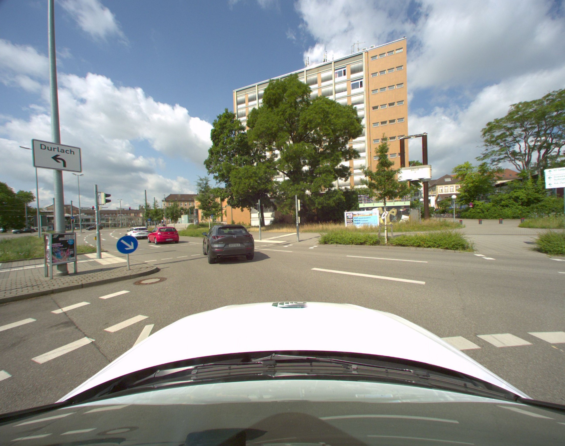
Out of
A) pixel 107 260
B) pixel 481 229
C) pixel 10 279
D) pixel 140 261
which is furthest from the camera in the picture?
pixel 481 229

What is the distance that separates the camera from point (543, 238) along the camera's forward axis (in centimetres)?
869

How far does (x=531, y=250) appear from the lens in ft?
29.5

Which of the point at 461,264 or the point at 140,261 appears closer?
the point at 461,264

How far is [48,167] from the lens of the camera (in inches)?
236

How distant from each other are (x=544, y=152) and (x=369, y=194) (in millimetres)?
36758

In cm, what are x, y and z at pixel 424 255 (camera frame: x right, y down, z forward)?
(577, 139, 883)

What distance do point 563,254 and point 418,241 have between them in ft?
15.3

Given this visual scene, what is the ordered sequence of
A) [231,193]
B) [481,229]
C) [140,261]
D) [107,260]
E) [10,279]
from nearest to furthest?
[10,279] → [140,261] → [107,260] → [481,229] → [231,193]

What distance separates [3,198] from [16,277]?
378 feet

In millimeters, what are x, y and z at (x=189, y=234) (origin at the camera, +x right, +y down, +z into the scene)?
(-11974, 1565, 26109)

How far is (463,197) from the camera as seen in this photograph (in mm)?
40293

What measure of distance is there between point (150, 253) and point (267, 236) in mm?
11023

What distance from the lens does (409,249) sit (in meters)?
10.7

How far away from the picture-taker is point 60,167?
6.18m

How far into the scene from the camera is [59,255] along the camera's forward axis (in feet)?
36.8

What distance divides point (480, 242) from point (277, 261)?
11.0 metres

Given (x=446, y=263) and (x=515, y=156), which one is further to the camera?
(x=515, y=156)

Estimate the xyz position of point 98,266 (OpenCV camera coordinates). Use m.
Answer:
(-6.66, 1.58, 7.49)

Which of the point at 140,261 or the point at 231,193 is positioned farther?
the point at 231,193

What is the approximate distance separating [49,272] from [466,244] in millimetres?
16675

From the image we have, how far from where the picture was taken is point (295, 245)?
46.9 ft

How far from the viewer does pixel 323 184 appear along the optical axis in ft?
78.7
